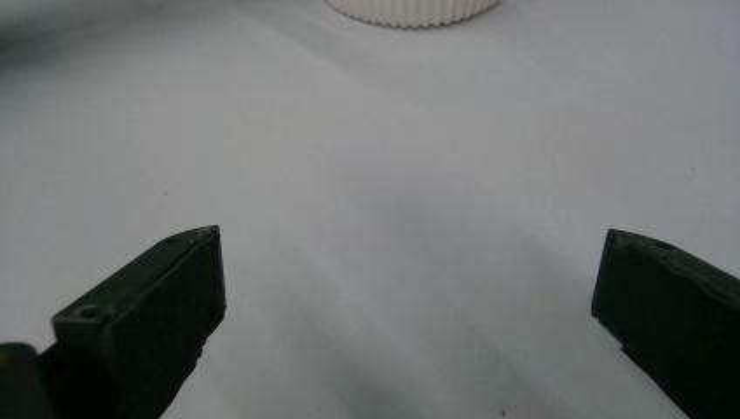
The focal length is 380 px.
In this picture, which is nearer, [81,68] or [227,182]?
[227,182]

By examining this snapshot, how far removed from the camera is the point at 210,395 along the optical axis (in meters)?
0.124

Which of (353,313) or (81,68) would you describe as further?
(81,68)

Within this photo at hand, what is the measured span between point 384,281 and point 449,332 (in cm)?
2.9

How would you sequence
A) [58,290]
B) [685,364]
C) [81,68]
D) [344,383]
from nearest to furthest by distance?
1. [685,364]
2. [344,383]
3. [58,290]
4. [81,68]

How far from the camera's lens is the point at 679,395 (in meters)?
0.070

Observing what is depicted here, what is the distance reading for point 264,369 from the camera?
0.417 feet

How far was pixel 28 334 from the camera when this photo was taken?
5.63 inches

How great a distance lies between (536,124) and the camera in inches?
7.25

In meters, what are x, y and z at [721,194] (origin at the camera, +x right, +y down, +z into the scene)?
(0.139, -0.006, 0.149)

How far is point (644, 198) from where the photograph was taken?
0.152 m

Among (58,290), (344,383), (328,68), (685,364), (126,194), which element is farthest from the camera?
(328,68)

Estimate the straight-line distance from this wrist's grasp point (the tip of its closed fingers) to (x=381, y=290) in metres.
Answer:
0.036

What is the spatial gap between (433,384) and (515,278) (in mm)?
48

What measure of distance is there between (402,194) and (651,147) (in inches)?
4.46

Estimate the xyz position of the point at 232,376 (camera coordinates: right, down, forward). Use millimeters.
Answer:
(-46, 56, 127)

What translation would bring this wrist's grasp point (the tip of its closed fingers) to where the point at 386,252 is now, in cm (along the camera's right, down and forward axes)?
(-0.2, 1.0, 3.7)

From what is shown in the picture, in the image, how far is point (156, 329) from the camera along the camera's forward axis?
0.065 meters

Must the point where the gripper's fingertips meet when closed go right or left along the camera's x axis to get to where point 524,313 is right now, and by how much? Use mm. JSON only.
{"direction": "right", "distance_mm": 44}

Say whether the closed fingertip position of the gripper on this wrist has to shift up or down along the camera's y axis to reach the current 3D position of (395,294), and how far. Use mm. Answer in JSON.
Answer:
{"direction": "down", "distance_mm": 24}

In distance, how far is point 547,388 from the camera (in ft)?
0.375

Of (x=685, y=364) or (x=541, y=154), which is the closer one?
(x=685, y=364)

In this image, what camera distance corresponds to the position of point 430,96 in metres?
0.206

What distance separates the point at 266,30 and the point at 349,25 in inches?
2.45

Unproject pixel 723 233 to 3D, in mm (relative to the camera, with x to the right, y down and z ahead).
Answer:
(130, 9, 138)

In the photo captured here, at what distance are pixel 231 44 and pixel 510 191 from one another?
219 mm

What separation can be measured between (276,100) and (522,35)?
0.156 m
